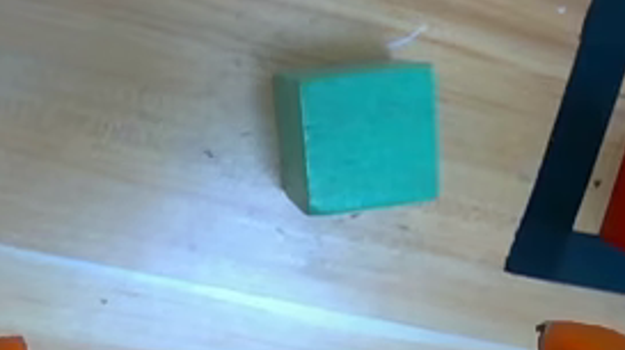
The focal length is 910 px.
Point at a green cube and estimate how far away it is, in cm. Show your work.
Location: (358, 124)
Opposite edges: (281, 145), (436, 130)
Size in the image = sqrt((436 - 281)^2 + (145 - 130)^2) = 156 px
Actual size: about 4.7 cm
Distance = focal length * actual size / size in the image = 910 * 4.7 / 156 = 27.4 cm
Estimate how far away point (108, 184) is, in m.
0.30
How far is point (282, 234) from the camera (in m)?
0.31
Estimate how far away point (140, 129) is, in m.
0.29
